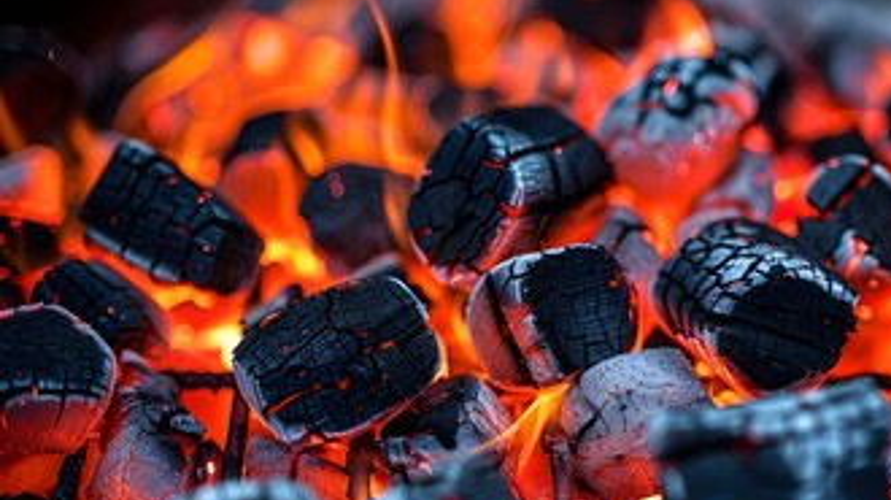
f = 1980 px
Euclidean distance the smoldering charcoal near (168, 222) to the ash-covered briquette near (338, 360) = 8.3 centimetres.
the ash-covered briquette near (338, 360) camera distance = 49.7 centimetres.
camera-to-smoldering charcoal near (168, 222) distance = 54.8 centimetres.
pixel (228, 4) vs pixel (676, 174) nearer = Pixel (676, 174).
